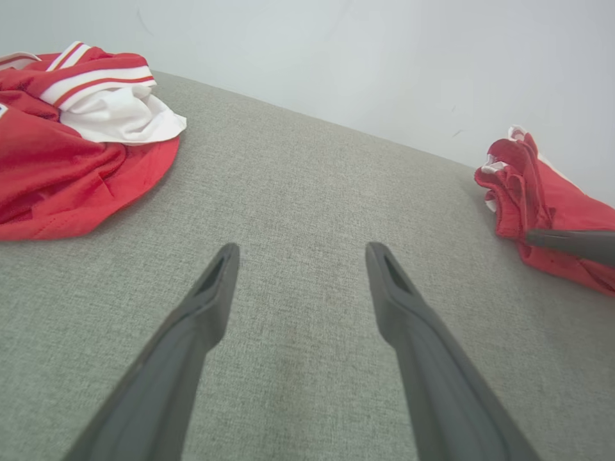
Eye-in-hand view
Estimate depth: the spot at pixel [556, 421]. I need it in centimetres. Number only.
17.6
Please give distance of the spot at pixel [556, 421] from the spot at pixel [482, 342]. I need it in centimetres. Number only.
5.9
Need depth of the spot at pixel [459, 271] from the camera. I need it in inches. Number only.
9.4
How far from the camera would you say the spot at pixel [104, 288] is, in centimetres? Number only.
16.0
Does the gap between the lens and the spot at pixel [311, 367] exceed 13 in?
no
